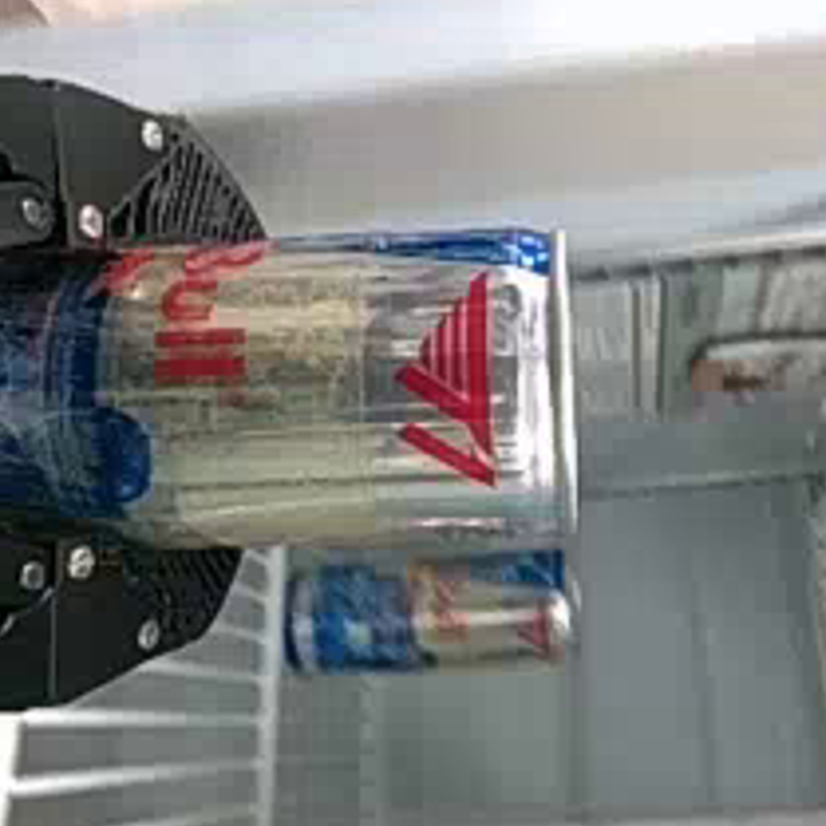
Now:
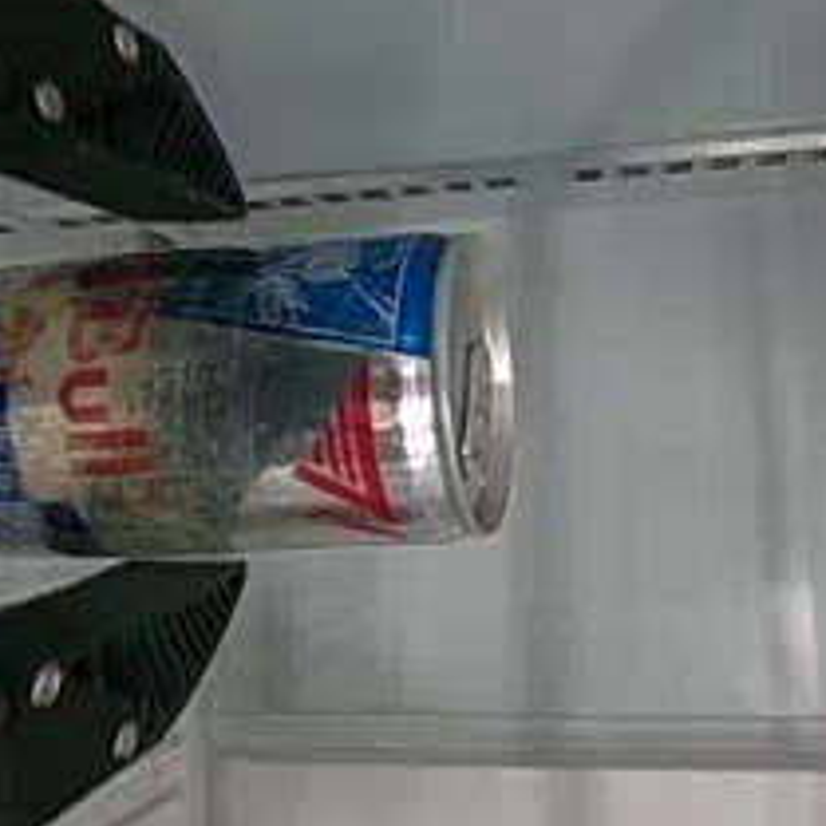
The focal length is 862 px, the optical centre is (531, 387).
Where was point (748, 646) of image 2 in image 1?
[700, 782]
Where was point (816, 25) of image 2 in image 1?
[703, 473]
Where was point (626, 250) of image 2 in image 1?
[621, 557]
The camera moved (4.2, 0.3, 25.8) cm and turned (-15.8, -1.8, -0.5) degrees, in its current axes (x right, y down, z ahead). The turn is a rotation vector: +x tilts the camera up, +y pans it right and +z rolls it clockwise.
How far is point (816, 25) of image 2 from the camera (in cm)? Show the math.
Match in image 1: (703, 473)
Lens distortion: small
With the camera's turn undone = (703, 473) rotated by (15.8, 1.8, 0.5) degrees = (734, 235)
Disparity in y = 235 - 25 = 210 px
Pixels from centre = 235 - 387 = -152 px
Depth = (focal length × move down - pixels from centre × move ahead) / disparity = (862 × 0.3 - (-152) × 25.8) / 210 = (258.6 - (-3921.6)) / 210 = 4180.2 / 210 = 19.9 cm
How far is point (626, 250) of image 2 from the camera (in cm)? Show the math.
Match in image 1: (621, 557)
Lens distortion: small
With the camera's turn undone = (621, 557) rotated by (15.8, 1.8, 0.5) degrees = (647, 318)
Disparity in y = 318 - 250 = 68 px
Pixels from centre = 318 - 387 = -69 px
Depth = (focal length × move down - pixels from centre × move ahead) / disparity = (862 × 0.3 - (-69) × 25.8) / 68 = (258.6 - (-1780.2)) / 68 = 2038.8 / 68 = 30.0 cm
